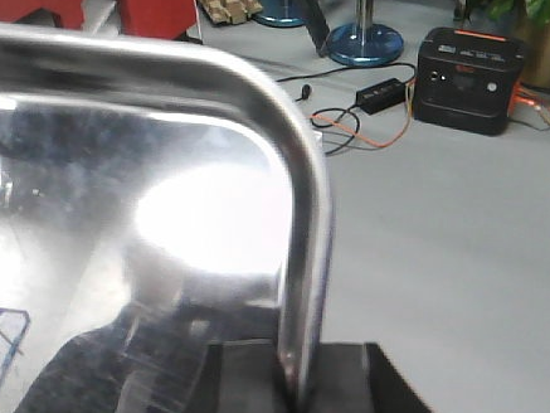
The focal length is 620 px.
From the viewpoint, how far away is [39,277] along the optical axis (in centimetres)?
22.0

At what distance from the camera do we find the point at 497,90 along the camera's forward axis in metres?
1.81

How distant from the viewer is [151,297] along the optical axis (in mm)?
206

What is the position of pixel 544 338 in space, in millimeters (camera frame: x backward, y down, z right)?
(-1382, 293, 599)

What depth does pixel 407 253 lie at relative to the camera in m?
1.59

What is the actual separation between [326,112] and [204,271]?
6.195 feet

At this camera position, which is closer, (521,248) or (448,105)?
(521,248)

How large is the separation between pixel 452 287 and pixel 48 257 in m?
1.39

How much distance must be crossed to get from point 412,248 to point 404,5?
1.38 metres

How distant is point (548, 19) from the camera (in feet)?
5.75

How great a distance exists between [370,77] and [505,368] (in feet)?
3.89

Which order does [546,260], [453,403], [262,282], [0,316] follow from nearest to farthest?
[262,282]
[0,316]
[453,403]
[546,260]

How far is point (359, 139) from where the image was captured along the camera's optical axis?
1.94 m

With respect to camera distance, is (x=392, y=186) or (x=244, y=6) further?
(x=244, y=6)

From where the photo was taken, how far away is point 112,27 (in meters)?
1.43

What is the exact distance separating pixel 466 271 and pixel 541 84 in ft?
2.85

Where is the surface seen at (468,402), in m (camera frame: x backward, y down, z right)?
(-1.282, 0.405, 0.401)

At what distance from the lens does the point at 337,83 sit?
7.140ft

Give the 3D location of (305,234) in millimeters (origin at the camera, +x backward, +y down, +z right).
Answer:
(-182, 8, 9)

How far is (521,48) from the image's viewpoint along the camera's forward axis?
1839 mm

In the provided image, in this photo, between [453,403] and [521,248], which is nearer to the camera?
[453,403]

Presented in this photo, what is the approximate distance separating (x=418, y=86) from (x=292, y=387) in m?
1.89

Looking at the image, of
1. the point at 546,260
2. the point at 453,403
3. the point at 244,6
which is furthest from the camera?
the point at 244,6
